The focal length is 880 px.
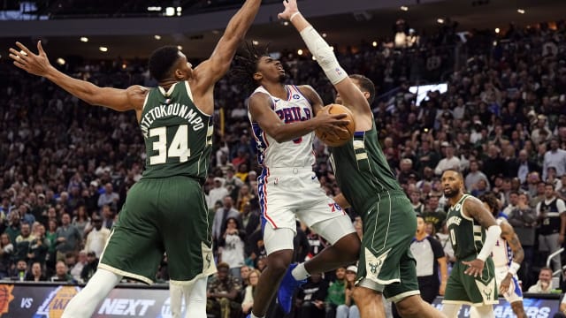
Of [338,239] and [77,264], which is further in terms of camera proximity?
[77,264]

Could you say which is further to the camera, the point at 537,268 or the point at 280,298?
the point at 537,268

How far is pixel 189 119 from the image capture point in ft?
20.5

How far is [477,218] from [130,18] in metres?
22.6

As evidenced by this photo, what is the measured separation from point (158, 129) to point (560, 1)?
22177 millimetres

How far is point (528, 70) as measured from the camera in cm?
2105

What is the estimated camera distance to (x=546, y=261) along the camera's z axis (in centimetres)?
1429

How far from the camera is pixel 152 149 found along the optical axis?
633cm

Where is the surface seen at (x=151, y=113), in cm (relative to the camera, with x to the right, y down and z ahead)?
(-94, -33, 633)

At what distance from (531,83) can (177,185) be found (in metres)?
15.3

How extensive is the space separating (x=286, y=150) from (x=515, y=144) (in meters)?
10.9

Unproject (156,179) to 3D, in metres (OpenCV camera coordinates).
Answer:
(-0.89, 0.15, 6.25)

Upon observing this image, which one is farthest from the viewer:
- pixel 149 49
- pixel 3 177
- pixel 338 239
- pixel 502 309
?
pixel 149 49

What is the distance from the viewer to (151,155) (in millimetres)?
6328

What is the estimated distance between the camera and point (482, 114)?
1906cm

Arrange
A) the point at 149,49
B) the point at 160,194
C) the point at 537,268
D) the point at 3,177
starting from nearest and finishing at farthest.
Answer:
the point at 160,194
the point at 537,268
the point at 3,177
the point at 149,49

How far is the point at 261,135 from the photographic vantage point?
749cm

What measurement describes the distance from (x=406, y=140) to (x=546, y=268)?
6.92 metres

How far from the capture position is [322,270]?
7.47m

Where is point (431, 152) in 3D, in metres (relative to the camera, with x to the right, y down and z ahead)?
(2.99, -0.13, 17.80)

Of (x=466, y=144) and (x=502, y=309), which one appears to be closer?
(x=502, y=309)

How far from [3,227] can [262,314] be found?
1472 cm

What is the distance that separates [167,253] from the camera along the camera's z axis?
620cm
